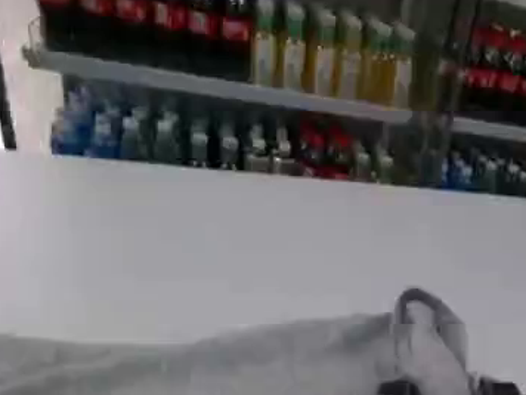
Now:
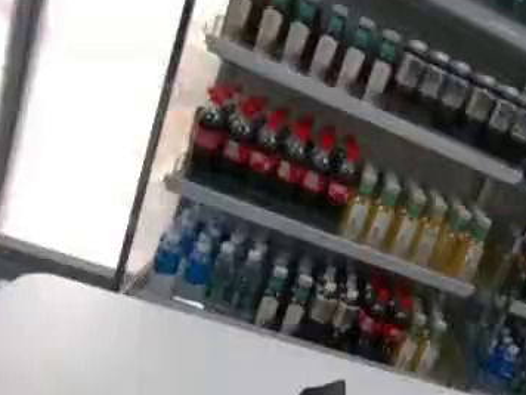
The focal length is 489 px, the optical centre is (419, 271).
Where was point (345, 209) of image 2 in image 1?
[248, 50]
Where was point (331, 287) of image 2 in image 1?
[260, 145]
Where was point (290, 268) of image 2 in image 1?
[210, 134]
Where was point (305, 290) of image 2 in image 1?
[232, 153]
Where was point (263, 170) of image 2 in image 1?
[138, 20]
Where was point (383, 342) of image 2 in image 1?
hidden
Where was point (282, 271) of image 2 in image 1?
[201, 137]
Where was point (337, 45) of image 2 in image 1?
out of view
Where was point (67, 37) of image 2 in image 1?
out of view
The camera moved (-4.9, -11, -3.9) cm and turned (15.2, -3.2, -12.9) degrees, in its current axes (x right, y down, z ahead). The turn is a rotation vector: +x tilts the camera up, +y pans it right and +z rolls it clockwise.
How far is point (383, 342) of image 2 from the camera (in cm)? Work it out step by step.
Same point in image 1: hidden, so can't triangulate
Depth ≈ 146.3 cm
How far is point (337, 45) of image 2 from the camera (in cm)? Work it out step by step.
Same point in image 1: out of view, so can't triangulate
Depth ≈ 123.3 cm
